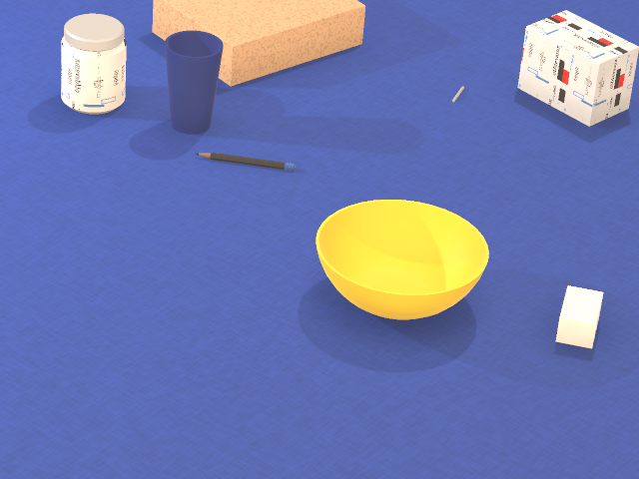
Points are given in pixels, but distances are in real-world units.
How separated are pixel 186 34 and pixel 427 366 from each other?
0.547m

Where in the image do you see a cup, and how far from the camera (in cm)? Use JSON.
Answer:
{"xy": [192, 79], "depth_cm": 236.9}

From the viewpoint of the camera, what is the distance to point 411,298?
2071 millimetres

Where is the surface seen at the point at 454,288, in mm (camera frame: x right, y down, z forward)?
(132, 48, 2082)

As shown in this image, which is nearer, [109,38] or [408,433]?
[408,433]

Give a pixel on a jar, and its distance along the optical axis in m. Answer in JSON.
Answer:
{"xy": [93, 64], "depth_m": 2.396}

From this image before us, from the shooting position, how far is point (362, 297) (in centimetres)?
208.8

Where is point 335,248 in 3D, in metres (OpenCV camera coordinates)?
(0.017, 0.010, 2.180)

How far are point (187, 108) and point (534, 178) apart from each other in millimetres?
398

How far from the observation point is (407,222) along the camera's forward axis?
7.268ft

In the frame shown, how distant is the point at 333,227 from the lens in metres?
2.180

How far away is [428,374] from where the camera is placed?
6.776 ft

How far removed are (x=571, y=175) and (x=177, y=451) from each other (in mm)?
674

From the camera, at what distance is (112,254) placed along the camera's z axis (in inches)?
86.61

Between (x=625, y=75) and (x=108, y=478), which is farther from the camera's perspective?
(x=625, y=75)

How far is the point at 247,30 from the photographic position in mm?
2521

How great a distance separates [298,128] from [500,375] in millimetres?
497

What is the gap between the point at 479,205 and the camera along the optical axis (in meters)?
2.333

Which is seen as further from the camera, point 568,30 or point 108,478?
point 568,30
